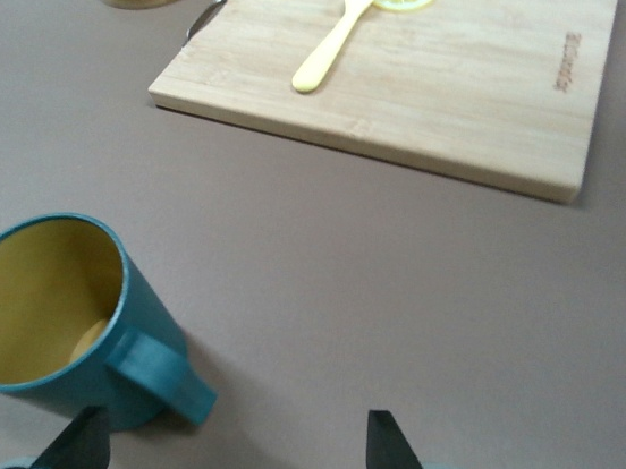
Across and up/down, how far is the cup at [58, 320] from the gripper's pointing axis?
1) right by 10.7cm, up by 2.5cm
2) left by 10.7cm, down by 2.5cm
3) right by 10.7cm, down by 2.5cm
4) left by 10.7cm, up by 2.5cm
4) left by 10.7cm, up by 2.5cm
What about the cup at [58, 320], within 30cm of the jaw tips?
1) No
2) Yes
2) Yes
